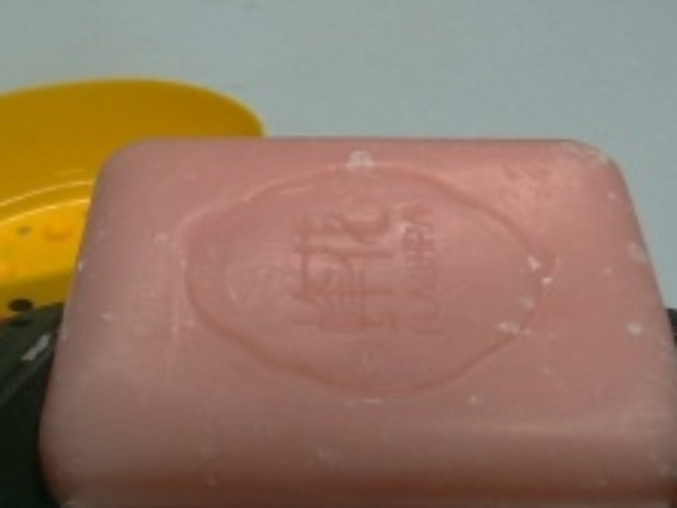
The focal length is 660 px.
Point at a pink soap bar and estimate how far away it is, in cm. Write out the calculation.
Pixel: (367, 352)
Edge pixels: (66, 330), (673, 338)
Size in the image = sqrt((673 - 66)^2 + (338 - 330)^2) = 607 px
Physical size: about 7.1 cm
Depth = focal length * physical size / size in the image = 660 * 7.1 / 607 = 7.7 cm
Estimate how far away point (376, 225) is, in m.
0.082
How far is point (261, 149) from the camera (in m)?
0.088
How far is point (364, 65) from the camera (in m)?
0.303
